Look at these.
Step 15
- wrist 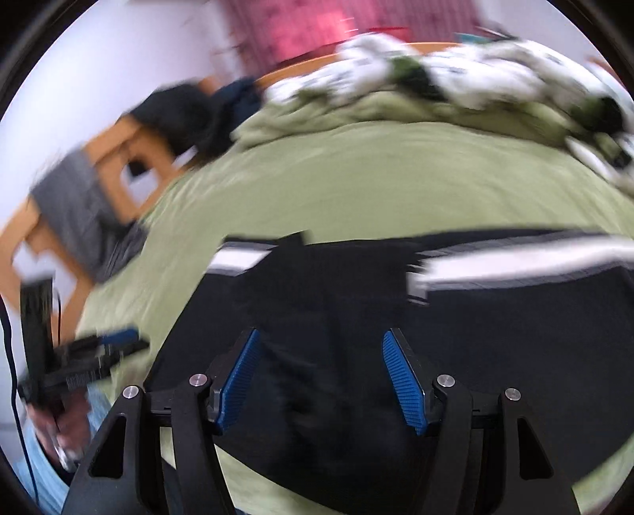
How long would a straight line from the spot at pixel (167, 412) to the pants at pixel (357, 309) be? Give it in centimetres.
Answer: Estimated: 18.5 centimetres.
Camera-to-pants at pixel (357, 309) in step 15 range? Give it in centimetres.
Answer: I'd say 22.5 centimetres.
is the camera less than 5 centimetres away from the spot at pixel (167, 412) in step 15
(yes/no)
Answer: no
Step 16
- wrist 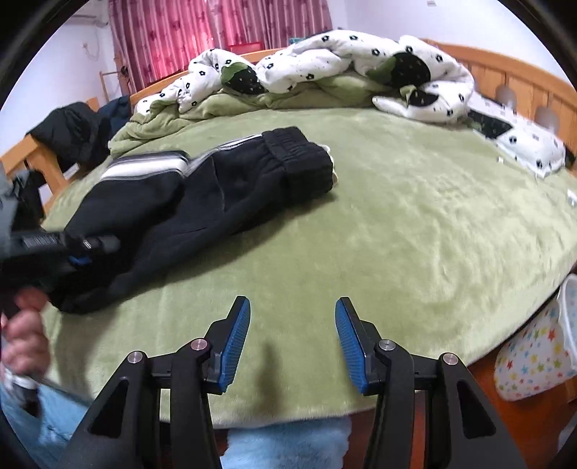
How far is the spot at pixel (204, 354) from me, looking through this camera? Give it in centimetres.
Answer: 6.8 centimetres, roughly.
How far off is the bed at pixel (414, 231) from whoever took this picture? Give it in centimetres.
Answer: Depth: 20.0 centimetres.
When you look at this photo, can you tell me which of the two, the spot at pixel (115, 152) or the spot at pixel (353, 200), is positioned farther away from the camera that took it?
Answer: Looks like the spot at pixel (115, 152).
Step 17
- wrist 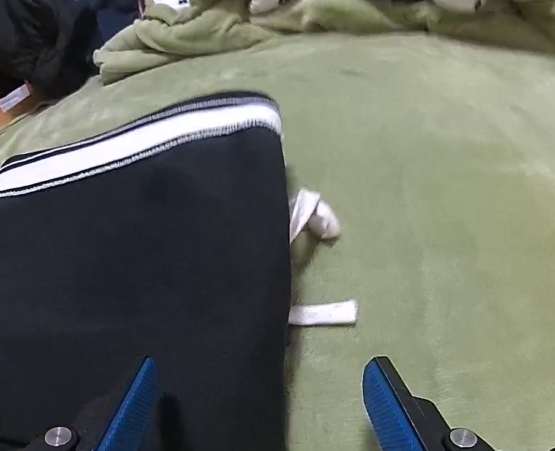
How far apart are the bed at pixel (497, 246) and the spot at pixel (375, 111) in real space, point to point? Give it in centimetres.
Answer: Best guess: 21.4 centimetres.
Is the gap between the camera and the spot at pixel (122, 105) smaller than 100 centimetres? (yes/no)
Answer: yes
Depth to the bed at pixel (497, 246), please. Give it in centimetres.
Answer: Around 20.1 centimetres.
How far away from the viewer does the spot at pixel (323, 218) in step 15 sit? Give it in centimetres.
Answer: 36.7 centimetres from the camera.
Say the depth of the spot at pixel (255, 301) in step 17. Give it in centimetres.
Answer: 16.3 centimetres, roughly.
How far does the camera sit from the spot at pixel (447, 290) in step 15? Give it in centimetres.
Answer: Depth: 20.9 centimetres.
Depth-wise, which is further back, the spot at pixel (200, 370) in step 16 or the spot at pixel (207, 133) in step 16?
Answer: I think the spot at pixel (207, 133) in step 16.
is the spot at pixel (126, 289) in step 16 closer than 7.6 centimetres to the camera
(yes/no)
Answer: no
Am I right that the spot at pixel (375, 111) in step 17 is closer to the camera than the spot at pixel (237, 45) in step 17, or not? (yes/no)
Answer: yes
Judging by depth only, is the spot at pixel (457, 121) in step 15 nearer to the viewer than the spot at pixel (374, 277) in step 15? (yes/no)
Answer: no
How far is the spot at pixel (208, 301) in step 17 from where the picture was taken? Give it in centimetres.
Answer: About 16.5 centimetres.
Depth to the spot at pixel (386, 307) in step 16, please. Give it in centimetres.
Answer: I'd say 15.4 centimetres.
